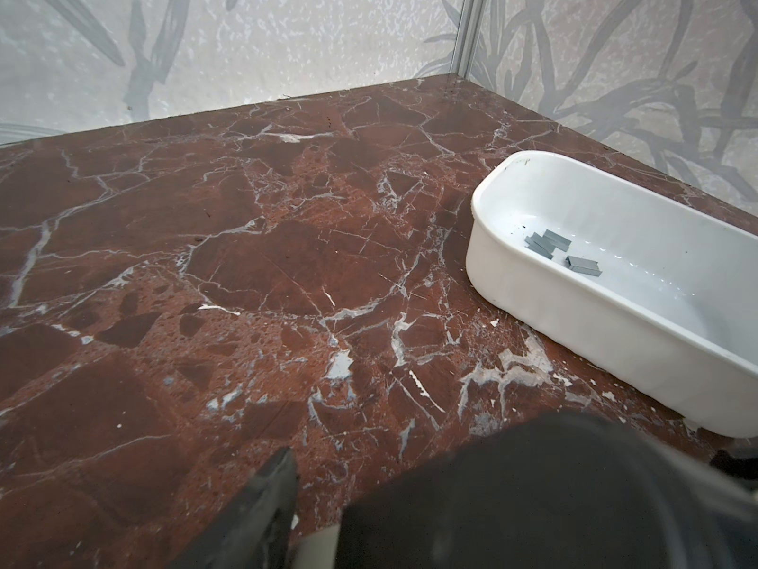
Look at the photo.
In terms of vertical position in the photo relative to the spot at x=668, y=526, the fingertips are further up.
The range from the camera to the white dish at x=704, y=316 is 0.28 meters.
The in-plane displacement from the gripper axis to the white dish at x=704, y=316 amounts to 0.26 meters to the right and 0.06 meters down.
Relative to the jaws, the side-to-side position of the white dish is 0.26 meters to the right.
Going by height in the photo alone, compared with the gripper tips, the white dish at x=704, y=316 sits higher.
